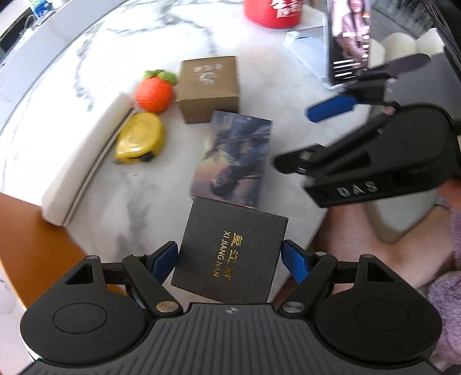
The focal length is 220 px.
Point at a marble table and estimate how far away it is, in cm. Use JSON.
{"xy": [274, 86], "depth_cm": 21.5}
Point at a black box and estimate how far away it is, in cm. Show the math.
Location: (230, 251)
Endpoints: (182, 241), (276, 266)
Size in pixels = sqrt((276 - 182)^2 + (266 - 241)^2) = 97 px
True size: about 6.7 cm
Depth = focal length * true size / size in pixels = 220 * 6.7 / 97 = 15.2 cm
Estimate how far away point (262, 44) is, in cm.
23.5
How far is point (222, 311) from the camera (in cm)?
5.8
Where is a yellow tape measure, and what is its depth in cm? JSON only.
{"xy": [141, 140], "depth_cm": 18.4}
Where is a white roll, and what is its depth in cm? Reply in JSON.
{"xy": [83, 156], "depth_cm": 18.4}
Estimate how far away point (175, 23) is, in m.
0.258
